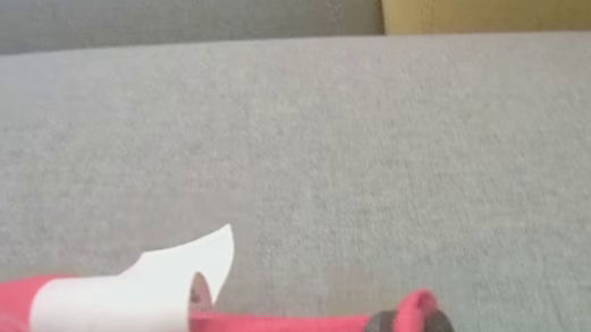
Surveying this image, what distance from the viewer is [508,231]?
18.7 cm

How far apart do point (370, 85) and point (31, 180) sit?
0.467ft

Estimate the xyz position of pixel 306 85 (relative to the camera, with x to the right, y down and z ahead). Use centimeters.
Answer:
(0.6, -3.5, 26.8)

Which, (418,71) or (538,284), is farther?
(418,71)

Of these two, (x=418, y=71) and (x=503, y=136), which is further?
(x=418, y=71)

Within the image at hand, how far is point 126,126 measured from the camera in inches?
9.98

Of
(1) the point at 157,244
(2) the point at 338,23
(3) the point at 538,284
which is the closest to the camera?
(3) the point at 538,284

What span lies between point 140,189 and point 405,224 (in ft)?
0.321

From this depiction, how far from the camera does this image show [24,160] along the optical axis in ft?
0.792

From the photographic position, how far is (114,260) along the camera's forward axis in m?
0.195

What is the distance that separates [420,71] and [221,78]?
0.092 meters

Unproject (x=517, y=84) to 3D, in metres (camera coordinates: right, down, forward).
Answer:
(0.102, -0.039, 0.258)

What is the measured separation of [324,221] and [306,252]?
0.015m

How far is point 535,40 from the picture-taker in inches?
11.93

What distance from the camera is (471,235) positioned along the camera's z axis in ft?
0.617

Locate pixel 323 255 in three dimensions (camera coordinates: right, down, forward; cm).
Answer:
(0.9, 3.0, 18.8)

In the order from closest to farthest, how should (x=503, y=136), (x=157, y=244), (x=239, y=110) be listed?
(x=157, y=244) → (x=503, y=136) → (x=239, y=110)

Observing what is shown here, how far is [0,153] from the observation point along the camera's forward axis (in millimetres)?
247

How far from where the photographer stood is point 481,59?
28.2 cm

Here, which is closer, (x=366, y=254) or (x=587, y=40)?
(x=366, y=254)

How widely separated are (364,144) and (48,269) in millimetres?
121

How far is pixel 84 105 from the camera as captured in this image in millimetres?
271

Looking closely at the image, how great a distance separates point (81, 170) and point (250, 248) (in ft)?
0.260
